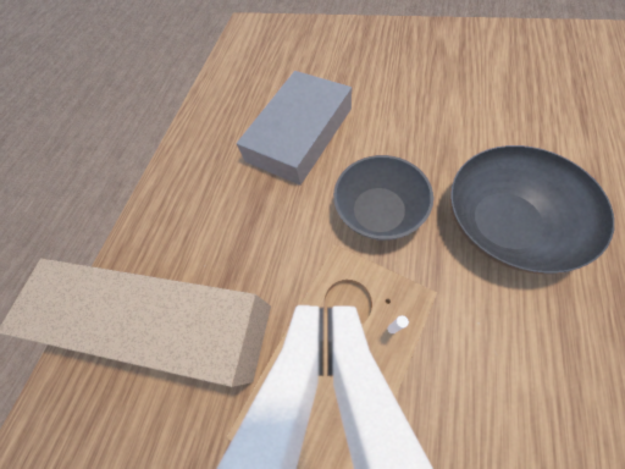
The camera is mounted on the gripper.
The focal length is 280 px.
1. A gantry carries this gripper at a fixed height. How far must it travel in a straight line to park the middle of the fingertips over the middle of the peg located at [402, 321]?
0.058m.
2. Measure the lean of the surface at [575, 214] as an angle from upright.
50 deg.
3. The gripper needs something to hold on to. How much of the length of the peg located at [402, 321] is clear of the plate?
0.058m.
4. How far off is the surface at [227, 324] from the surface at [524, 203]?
0.362m.
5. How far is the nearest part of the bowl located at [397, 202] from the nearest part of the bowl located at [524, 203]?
0.018m.
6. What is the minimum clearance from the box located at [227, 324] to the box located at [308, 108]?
0.165m.
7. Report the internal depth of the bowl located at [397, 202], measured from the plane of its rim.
0.036m.
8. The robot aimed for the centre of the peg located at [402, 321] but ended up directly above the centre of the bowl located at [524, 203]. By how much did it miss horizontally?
0.193m.
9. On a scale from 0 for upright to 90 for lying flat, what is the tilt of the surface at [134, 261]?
90 deg.
